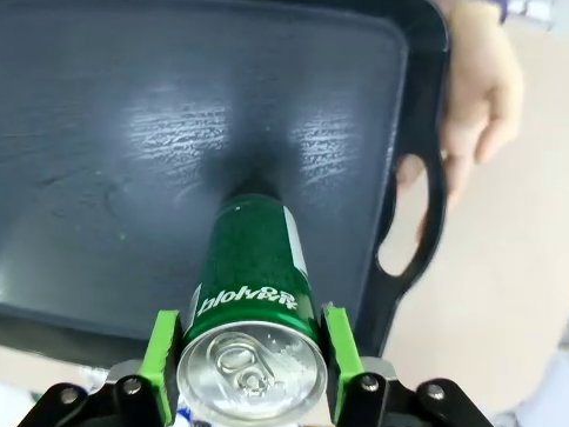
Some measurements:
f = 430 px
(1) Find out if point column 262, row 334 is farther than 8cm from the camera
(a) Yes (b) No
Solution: a
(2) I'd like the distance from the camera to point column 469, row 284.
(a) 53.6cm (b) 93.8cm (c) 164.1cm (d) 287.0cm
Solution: a
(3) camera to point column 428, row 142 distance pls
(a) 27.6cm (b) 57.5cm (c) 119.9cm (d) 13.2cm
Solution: a
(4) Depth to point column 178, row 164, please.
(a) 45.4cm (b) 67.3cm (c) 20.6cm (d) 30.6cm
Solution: d
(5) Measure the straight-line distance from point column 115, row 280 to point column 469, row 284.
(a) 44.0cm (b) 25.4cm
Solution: a
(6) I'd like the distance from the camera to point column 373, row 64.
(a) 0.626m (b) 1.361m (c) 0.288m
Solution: c
